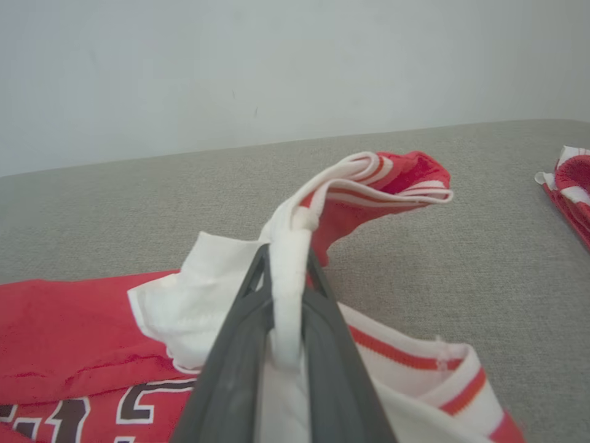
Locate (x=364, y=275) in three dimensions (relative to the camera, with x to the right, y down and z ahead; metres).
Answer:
(0.046, 0.036, 0.198)

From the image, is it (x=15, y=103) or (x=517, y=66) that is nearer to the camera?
(x=517, y=66)

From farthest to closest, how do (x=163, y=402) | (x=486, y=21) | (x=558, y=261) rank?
(x=486, y=21) > (x=558, y=261) > (x=163, y=402)

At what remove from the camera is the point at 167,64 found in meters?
0.55

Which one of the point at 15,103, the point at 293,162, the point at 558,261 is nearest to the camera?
the point at 558,261

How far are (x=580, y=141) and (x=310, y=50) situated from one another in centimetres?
39.4

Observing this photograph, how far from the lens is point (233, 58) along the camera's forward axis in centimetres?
53.2

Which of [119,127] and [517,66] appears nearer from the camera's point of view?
[517,66]

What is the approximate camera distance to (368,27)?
486mm

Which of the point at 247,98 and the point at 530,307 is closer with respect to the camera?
the point at 530,307

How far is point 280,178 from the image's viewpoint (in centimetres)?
31.9

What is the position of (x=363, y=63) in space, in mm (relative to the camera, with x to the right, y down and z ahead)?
(113, -260, 514)

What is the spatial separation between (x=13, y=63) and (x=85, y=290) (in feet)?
2.08

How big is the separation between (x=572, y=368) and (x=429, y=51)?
49.9cm

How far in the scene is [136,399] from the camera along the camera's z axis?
0.492ft

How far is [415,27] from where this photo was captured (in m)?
0.48

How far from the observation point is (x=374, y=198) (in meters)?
0.13

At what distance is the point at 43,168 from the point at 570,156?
0.93 meters

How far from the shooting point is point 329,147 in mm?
373

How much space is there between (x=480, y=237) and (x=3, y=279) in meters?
0.38

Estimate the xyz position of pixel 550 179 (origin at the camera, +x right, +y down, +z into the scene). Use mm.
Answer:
(209, -35, 242)

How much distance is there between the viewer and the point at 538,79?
0.49 metres

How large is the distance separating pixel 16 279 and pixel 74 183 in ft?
0.59
